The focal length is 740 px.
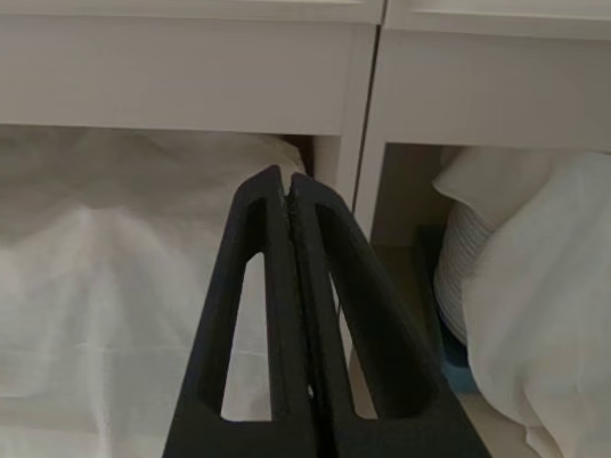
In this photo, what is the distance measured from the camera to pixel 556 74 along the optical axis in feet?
1.71

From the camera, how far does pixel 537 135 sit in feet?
1.82

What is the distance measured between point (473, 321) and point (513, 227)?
11.6cm

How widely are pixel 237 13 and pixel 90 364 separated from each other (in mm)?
437

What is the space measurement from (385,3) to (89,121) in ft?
0.74

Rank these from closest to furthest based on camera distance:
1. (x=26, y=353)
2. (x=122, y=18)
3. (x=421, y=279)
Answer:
(x=122, y=18) → (x=26, y=353) → (x=421, y=279)

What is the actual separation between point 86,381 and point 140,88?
377mm

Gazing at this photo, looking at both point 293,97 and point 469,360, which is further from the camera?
point 469,360

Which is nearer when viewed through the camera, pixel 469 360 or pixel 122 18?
pixel 122 18

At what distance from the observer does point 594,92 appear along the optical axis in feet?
1.74

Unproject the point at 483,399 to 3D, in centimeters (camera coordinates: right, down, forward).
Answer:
(19.7, 18.9, 85.8)

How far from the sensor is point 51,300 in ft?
2.47

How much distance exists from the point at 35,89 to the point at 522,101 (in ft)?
1.13

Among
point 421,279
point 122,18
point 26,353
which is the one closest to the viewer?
point 122,18

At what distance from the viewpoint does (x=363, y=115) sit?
54.5 centimetres

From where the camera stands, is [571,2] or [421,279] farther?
[421,279]

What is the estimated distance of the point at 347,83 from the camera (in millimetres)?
526

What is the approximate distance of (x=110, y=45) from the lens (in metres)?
0.50

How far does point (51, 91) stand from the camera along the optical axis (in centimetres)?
52.0

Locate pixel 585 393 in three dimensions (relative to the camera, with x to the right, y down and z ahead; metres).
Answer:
(0.290, 0.172, 0.814)

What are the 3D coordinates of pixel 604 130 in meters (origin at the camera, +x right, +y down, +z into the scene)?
(0.210, -0.071, 0.552)

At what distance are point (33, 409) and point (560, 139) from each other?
1.914 ft

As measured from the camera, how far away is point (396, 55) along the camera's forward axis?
51.1 cm
